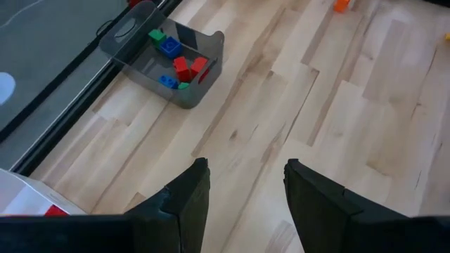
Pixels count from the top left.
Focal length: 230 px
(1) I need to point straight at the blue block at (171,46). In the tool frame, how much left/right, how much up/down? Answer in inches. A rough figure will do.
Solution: left by 5 inches / up by 2 inches
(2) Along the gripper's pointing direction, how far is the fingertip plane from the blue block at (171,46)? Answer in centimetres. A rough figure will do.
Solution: around 39 centimetres
